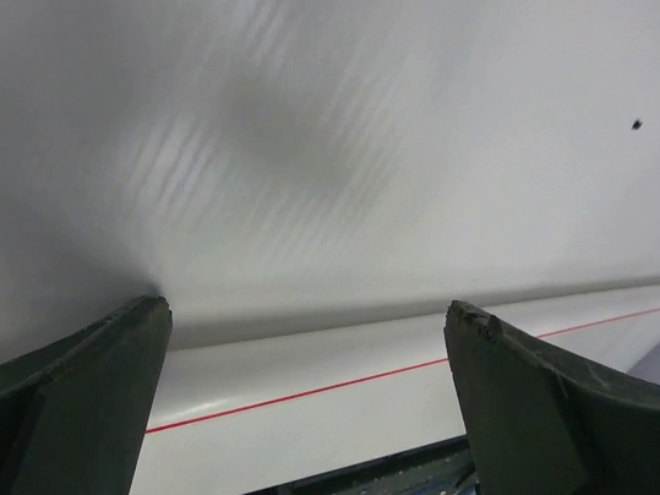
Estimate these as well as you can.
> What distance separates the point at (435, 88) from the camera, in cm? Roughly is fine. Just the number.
15
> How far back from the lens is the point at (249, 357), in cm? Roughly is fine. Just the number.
18
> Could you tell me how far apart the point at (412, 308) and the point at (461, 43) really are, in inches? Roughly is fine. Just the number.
5
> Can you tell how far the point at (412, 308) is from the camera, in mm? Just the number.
241
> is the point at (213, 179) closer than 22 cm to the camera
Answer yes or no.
Yes
